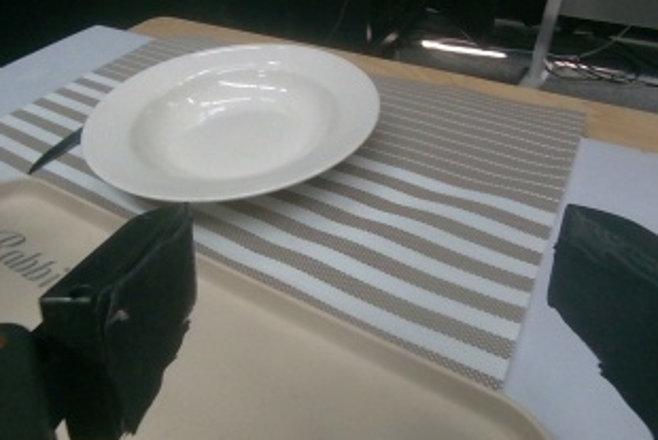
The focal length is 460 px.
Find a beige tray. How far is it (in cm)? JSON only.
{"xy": [287, 387], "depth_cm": 21.2}
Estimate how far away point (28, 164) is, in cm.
35.7
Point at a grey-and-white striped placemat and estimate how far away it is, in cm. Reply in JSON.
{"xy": [404, 241], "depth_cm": 27.7}
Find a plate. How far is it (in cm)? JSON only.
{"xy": [228, 124], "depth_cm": 37.2}
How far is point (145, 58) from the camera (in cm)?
49.2
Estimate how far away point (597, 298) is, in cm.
8.1
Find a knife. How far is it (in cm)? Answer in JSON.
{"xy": [54, 151], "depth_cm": 36.6}
